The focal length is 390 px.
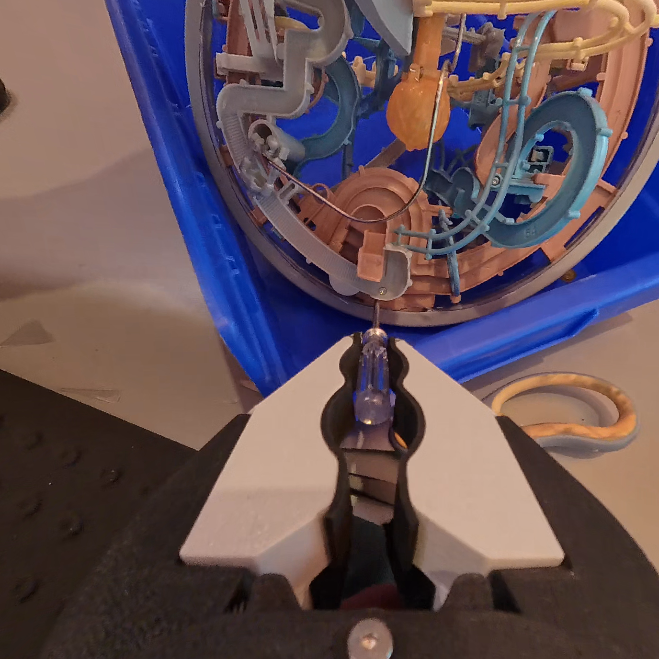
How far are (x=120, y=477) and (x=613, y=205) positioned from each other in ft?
0.818

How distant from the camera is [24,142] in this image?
322mm

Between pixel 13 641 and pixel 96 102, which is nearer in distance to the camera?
pixel 13 641

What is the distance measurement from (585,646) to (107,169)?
350mm

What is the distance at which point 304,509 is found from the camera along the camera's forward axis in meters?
0.068

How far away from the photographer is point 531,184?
16.4 cm

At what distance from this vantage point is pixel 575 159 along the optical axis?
137mm

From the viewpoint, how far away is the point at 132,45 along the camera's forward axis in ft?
0.570

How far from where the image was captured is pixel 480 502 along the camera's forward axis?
6.6 cm

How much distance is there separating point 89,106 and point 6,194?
9.2 cm

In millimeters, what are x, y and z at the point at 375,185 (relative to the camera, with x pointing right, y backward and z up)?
(23, -181, 62)

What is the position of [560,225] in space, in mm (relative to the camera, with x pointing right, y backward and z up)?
(88, -140, 38)

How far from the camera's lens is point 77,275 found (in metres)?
0.260

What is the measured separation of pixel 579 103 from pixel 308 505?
0.158m

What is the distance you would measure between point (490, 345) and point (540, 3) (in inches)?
4.14

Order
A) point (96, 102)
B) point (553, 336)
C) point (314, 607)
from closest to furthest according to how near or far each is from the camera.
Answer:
1. point (314, 607)
2. point (553, 336)
3. point (96, 102)

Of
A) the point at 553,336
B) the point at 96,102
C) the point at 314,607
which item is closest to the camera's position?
the point at 314,607

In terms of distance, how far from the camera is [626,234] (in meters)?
0.192

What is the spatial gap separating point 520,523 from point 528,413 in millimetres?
143

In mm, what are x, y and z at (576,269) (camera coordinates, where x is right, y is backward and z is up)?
(145, -214, 34)

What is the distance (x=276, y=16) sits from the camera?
0.538ft

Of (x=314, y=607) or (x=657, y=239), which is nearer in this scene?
(x=314, y=607)
